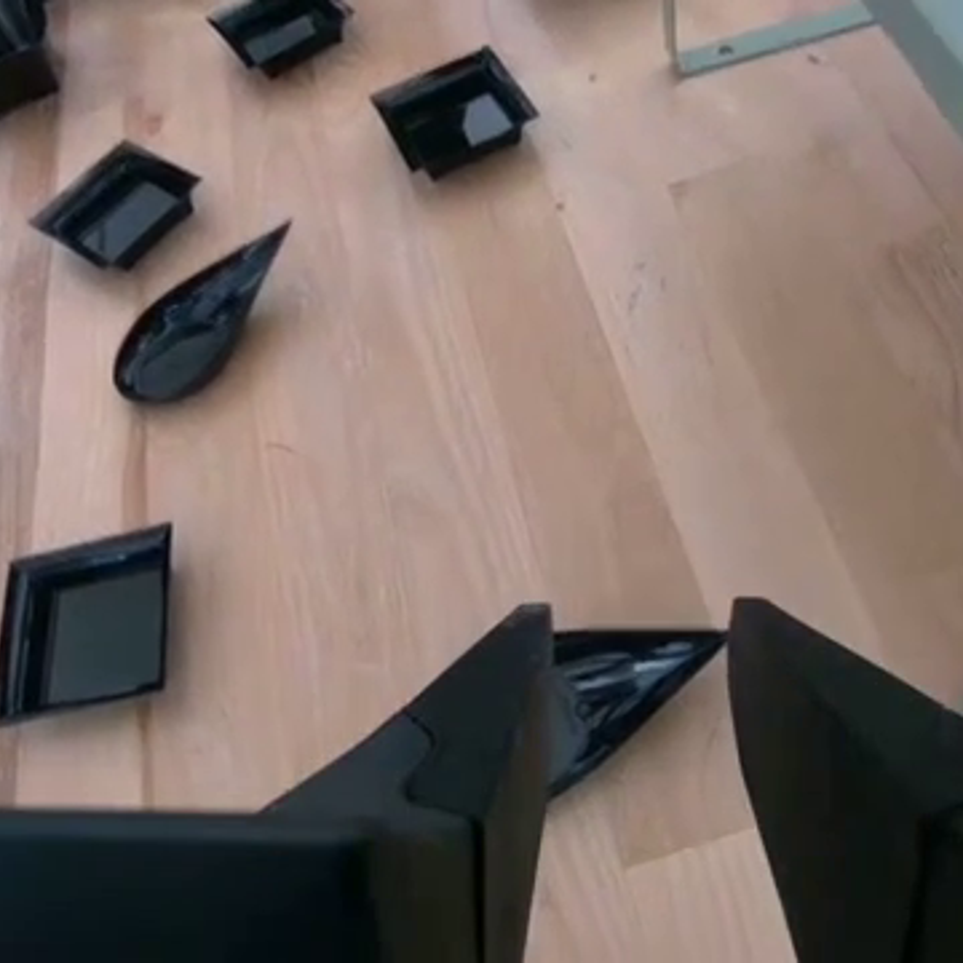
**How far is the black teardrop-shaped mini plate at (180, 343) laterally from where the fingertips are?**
Left 16.1 centimetres.

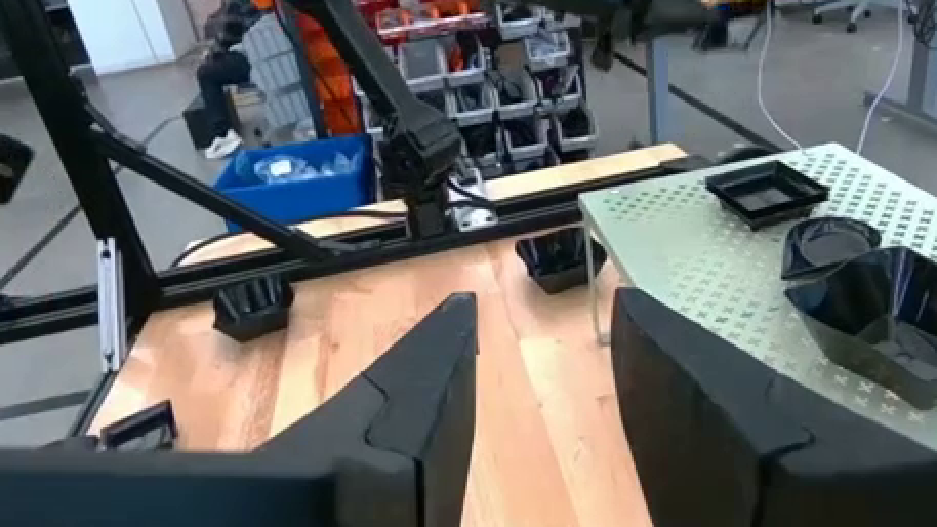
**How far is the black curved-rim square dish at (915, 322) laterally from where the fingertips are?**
Right 22.5 centimetres.

